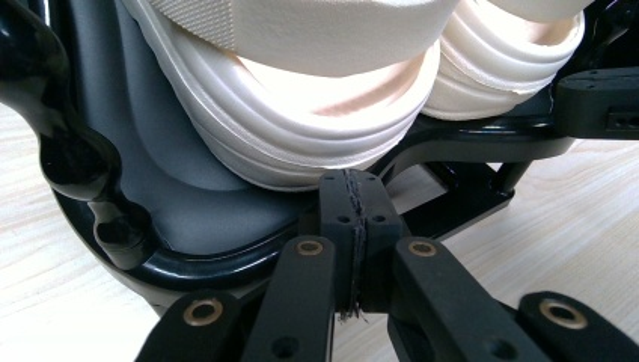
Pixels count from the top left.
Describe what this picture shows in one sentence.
A black gripper with its fingers together is in front of a glossy black rack with a dark grey surface, on which a pair of pale clog-style shoes sits, with a light wood-look surface below.
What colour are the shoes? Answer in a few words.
White or cream
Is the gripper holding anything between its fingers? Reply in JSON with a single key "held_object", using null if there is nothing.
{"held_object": null}
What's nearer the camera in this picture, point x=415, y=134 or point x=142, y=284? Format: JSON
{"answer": "point x=142, y=284"}
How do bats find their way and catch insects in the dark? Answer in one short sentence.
Many bats use echolocation, making high-pitched calls and listening for the echoes.
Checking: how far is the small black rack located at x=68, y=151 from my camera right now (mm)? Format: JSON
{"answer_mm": 74}
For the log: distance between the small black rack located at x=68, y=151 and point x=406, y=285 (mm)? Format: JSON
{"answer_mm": 81}
